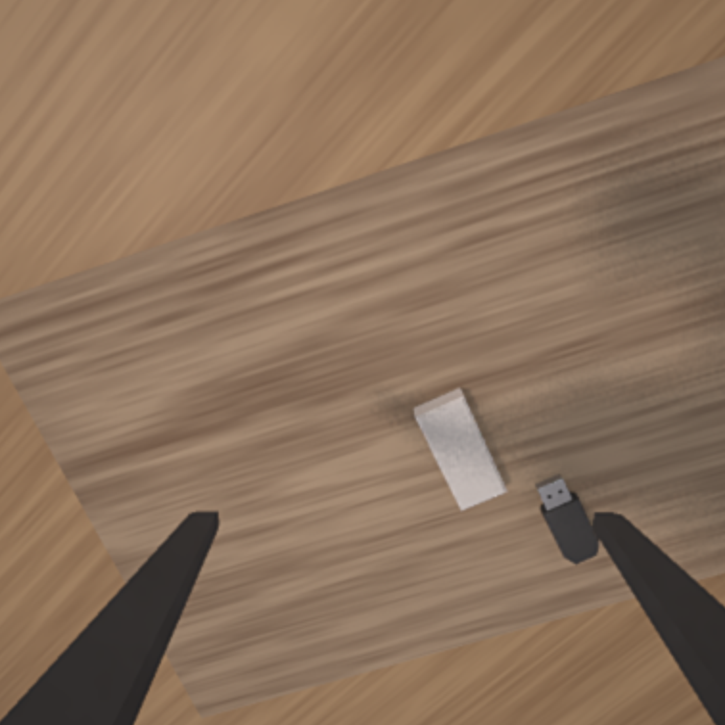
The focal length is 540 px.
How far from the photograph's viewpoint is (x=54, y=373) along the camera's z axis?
0.23 meters

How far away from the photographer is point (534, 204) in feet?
0.66

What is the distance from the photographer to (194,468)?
241 mm

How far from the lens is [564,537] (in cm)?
24.1

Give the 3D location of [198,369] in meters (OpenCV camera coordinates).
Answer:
(-0.067, 0.003, 0.226)

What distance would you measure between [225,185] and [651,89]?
162 mm

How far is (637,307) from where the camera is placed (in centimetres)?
21.4

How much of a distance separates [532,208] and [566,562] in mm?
166

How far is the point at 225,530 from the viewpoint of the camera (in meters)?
0.25

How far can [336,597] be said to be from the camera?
26.3 cm

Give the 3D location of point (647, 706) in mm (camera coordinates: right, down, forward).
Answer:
(152, 183, 287)

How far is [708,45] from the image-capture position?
0.18 meters
